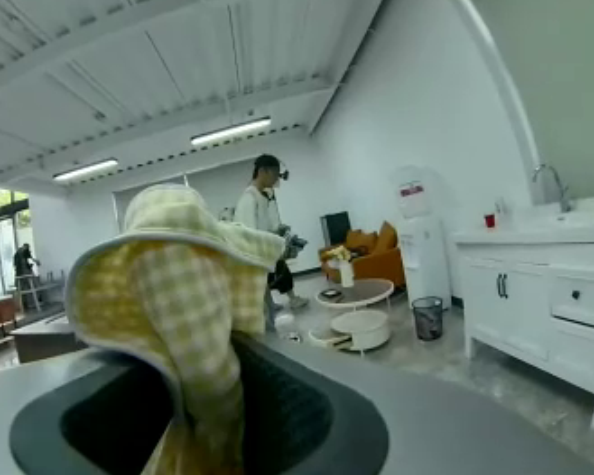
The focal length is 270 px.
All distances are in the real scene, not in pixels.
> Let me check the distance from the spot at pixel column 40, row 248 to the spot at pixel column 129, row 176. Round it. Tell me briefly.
About 2.7 m.
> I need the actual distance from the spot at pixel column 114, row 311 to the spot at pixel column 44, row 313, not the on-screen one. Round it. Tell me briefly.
I get 5.6 m.
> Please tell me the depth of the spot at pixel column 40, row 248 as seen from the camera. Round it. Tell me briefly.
Looks like 4.1 m.
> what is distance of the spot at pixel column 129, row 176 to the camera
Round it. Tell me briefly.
Maybe 4.4 m.
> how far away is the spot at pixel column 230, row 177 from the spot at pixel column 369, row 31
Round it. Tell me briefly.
It comes to 3.6 m.
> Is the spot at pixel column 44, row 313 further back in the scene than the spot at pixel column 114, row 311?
yep
